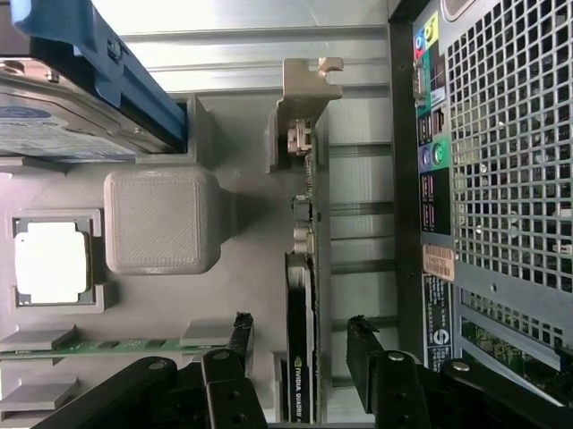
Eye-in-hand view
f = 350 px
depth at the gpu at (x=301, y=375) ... 6.3 inches
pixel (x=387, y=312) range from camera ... 9.5 inches
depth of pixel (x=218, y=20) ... 9.3 inches
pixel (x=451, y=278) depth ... 7.4 inches
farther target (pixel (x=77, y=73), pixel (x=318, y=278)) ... pixel (x=318, y=278)
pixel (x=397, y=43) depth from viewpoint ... 8.7 inches
